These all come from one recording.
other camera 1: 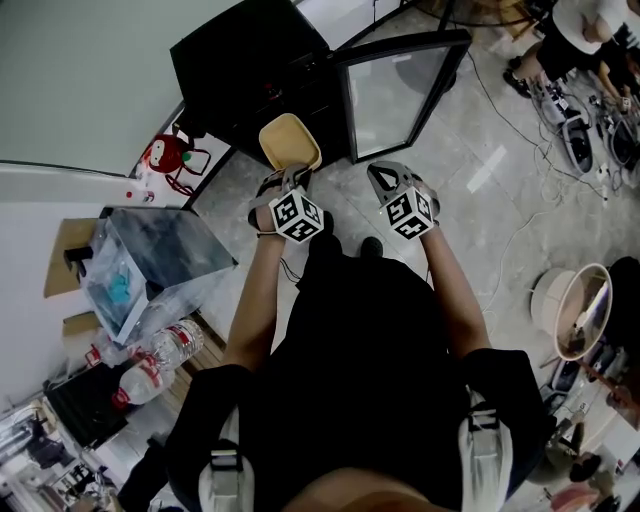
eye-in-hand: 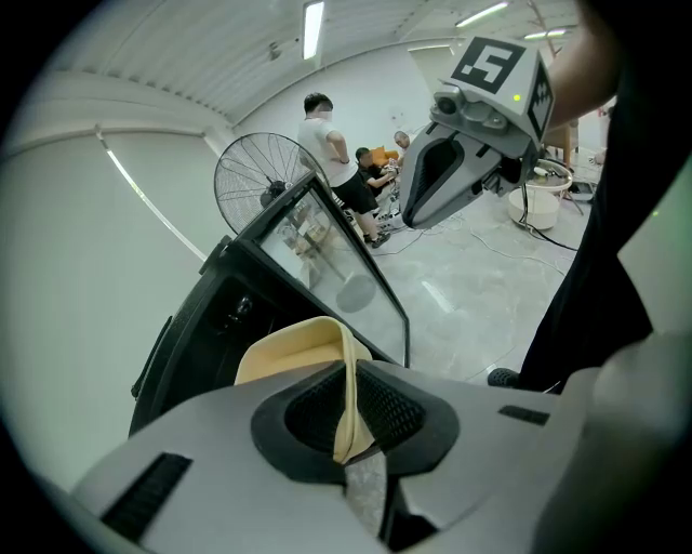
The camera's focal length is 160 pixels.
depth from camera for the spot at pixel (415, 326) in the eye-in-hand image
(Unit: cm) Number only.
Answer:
105.0
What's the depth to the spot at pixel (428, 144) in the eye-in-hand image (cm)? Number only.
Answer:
12.9
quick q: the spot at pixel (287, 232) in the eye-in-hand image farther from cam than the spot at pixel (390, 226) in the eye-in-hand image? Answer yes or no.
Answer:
No.
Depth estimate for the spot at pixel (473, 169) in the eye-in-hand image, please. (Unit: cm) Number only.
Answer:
10.5
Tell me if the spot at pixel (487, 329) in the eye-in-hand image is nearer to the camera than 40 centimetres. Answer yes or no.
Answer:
No.
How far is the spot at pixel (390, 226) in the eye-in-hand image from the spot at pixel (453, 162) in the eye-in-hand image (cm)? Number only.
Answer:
180.4
